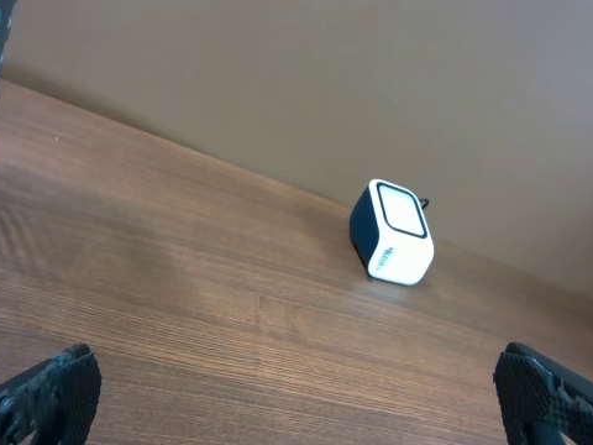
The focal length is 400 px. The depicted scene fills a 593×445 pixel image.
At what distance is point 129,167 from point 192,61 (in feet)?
0.570

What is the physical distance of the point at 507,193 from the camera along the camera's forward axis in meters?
0.677

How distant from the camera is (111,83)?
0.551 m

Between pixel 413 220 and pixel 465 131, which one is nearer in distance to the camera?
pixel 413 220

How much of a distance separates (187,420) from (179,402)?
0.014m

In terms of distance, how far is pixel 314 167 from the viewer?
2.077ft

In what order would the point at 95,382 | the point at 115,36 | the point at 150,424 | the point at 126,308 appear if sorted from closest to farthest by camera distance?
the point at 95,382
the point at 150,424
the point at 126,308
the point at 115,36

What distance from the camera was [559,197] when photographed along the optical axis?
68.7 centimetres

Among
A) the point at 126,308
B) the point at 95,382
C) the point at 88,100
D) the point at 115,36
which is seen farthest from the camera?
the point at 88,100

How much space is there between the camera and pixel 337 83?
0.566m

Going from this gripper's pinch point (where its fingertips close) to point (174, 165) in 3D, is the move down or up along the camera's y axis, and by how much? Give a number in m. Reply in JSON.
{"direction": "up", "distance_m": 0.110}

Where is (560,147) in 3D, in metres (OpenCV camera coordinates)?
(0.425, -0.120, 0.636)

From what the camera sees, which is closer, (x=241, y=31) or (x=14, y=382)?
(x=14, y=382)

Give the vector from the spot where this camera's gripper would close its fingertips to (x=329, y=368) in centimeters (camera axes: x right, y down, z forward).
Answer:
(2.9, 9.5, 25.6)

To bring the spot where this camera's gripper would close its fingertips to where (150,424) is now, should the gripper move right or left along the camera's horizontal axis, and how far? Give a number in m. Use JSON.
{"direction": "left", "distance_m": 0.091}

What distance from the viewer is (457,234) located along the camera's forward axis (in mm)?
719

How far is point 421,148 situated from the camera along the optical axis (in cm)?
62.5

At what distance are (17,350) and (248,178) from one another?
392 millimetres

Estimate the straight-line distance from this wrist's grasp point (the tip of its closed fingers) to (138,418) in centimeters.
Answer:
20.1

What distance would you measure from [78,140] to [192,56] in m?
0.183

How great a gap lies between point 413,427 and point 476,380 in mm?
134

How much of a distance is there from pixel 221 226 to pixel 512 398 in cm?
39.8

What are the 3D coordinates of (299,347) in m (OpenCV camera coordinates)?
(0.003, 0.112, 0.357)

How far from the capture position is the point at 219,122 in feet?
1.928

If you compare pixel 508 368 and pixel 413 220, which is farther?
pixel 413 220

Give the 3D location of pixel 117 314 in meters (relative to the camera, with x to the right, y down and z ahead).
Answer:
(-0.135, 0.070, 0.303)

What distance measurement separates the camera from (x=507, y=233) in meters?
0.723
